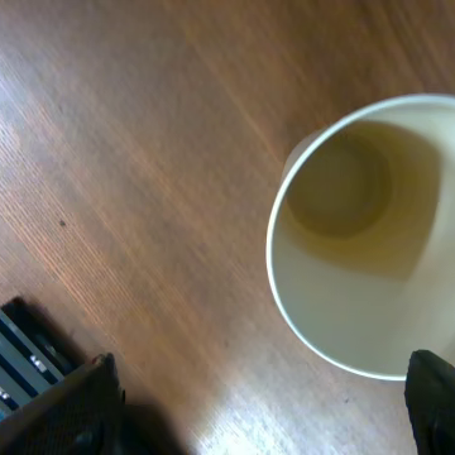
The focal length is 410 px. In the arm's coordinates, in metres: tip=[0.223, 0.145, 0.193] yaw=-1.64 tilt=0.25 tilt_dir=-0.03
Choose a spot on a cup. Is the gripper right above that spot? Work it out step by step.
Cup: at (422, 283)
Spot straight below the gripper: (270, 217)
Error right in the picture: about 0.067 m
Error up in the picture: about -0.006 m
Picture right, in the arm's axes = (cos(yaw), sin(yaw)) = (cos(-1.64), sin(-1.64)) = (-0.069, -0.998)
Picture up, in the arm's axes = (-sin(yaw), cos(yaw)) = (0.998, -0.069)
Move = error right * picture right + error up * picture up = 0.067 * (-0.069, -0.998) + (-0.006) * (0.998, -0.069) = (-0.011, -0.066) m
New position = tip + move = (0.223, 0.145) + (-0.011, -0.066) = (0.212, 0.079) m
Length of the move = sqrt((-0.011)^2 + (-0.066)^2) = 0.067 m
Lined up (within 0.02 m)? 0.067 >= 0.02, so no
